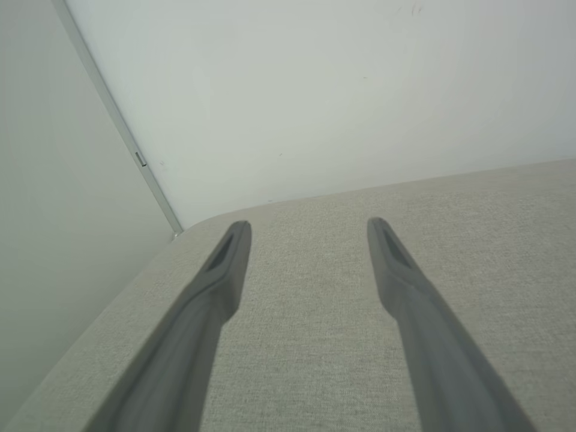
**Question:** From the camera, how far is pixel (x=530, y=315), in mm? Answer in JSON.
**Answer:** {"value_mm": 195}

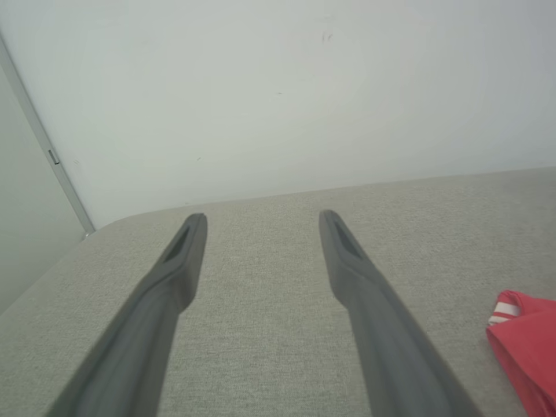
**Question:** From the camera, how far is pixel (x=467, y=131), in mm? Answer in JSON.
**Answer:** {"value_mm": 605}

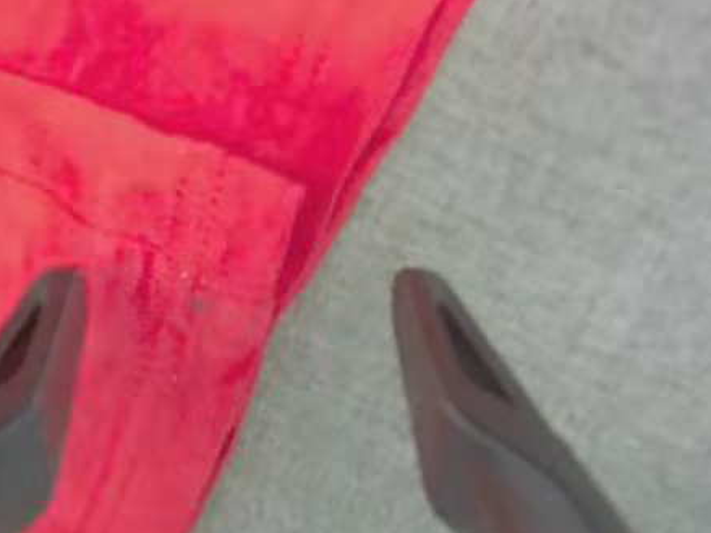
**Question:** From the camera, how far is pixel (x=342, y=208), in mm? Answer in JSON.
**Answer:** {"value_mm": 138}

